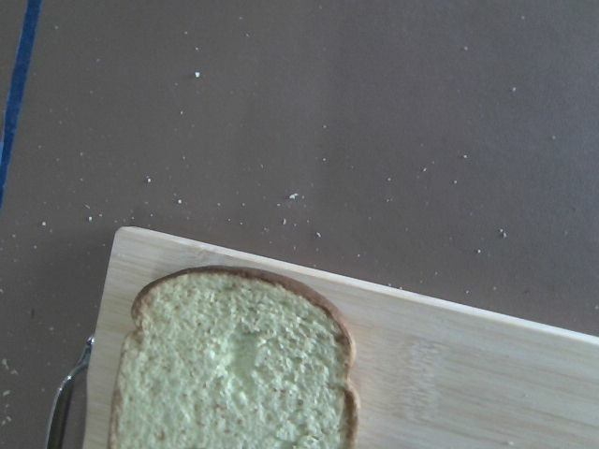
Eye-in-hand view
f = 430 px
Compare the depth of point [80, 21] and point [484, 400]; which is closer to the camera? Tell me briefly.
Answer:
Point [484, 400], I think.
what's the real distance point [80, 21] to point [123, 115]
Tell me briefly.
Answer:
The distance is about 6.2 centimeters.
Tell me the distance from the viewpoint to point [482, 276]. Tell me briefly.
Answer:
20.9 centimeters.
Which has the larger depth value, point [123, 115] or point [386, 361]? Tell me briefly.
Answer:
It would be point [123, 115].
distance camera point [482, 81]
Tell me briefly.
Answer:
The camera is 21.0 centimeters from point [482, 81].
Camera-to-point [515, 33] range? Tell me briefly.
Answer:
Maybe 20.7 centimeters.
